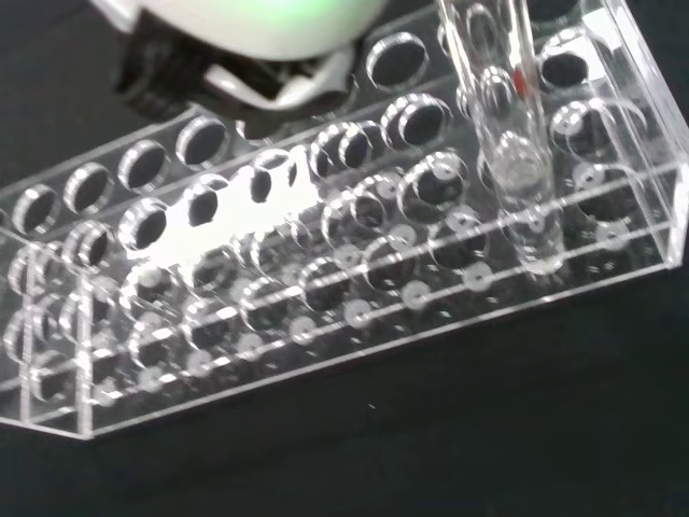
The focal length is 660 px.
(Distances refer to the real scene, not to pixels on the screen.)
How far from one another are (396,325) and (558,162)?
0.283ft

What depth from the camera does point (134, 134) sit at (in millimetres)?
344

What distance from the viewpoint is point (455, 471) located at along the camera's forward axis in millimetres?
225

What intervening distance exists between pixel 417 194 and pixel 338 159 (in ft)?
0.14

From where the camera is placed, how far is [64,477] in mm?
284

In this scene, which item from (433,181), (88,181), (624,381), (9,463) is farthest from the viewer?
(88,181)

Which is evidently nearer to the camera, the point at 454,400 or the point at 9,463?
the point at 454,400

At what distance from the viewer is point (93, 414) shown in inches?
11.31

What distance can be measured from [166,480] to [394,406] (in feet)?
0.33

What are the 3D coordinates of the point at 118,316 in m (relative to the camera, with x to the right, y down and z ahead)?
(-0.104, 0.026, 0.300)

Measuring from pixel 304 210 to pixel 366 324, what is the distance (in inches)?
2.40

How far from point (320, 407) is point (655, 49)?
7.39 inches

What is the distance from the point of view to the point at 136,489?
269 millimetres

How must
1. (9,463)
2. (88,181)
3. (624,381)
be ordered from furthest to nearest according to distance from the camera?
(88,181) → (9,463) → (624,381)

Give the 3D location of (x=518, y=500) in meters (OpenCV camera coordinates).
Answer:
(0.055, 0.078, 0.215)

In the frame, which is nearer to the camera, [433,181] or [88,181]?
[433,181]

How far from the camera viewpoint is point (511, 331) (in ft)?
0.77

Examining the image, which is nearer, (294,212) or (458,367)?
(458,367)

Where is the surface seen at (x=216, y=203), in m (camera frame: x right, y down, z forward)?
(-0.060, -0.026, 0.304)

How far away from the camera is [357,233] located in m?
0.27

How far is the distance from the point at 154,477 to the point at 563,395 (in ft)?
0.53

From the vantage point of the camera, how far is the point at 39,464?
11.48 inches

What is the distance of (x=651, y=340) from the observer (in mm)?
217
